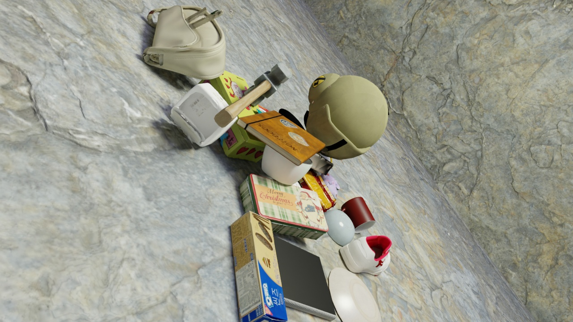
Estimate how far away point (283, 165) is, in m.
0.89
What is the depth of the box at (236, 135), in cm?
98.8
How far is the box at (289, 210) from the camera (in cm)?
89.9
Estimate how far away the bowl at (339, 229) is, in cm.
110.6
